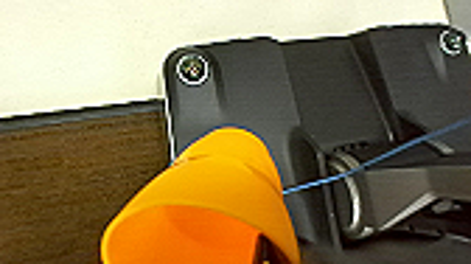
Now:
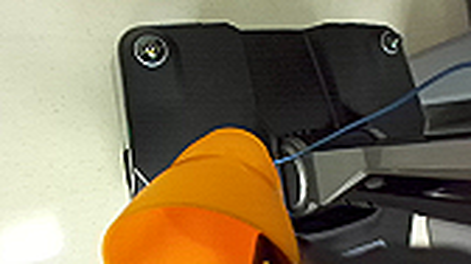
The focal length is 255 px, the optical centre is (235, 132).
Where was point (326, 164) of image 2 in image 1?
[382, 184]
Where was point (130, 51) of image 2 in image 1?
[174, 71]
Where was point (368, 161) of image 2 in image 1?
[433, 181]
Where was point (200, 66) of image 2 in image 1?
[241, 80]
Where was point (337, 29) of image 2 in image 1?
[387, 32]
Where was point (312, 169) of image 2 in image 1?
[366, 190]
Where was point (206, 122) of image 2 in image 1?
hidden
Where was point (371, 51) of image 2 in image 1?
[428, 54]
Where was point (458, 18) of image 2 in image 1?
out of view
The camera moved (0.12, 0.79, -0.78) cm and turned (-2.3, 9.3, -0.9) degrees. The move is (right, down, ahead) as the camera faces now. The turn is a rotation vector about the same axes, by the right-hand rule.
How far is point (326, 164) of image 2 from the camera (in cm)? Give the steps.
In image 1: (382, 184)
Lens distortion: small
Without the rotation = (382, 184) rotated by (2.3, -9.3, 0.9) degrees = (330, 172)
Disparity in y = 172 - 164 = 8 px, too small to triangulate
Depth ~ 35.4 cm
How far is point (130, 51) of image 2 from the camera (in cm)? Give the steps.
In image 1: (174, 71)
Lens distortion: small
Without the rotation = (174, 71) rotated by (2.3, -9.3, 0.9) degrees = (128, 55)
Disparity in y = 55 - 51 = 4 px, too small to triangulate
Depth ~ 42.0 cm
